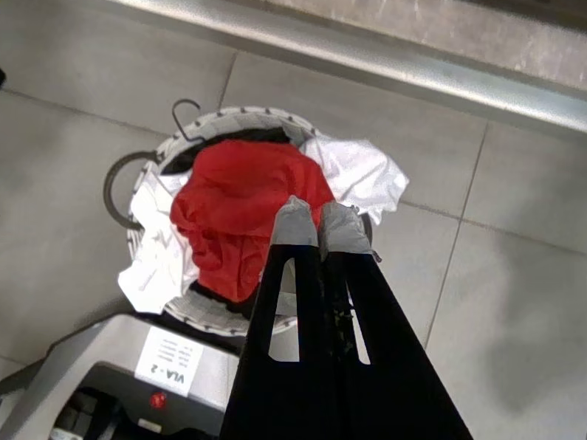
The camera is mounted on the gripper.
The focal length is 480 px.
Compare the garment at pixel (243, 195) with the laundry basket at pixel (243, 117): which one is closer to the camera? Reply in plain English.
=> That would be the garment.
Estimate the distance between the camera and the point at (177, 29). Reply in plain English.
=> Maybe 108.5cm.
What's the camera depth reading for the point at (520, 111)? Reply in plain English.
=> About 103.1cm.
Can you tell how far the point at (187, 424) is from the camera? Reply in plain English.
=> The camera is 80.9cm from the point at (187, 424).
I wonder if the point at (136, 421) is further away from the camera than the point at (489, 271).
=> no
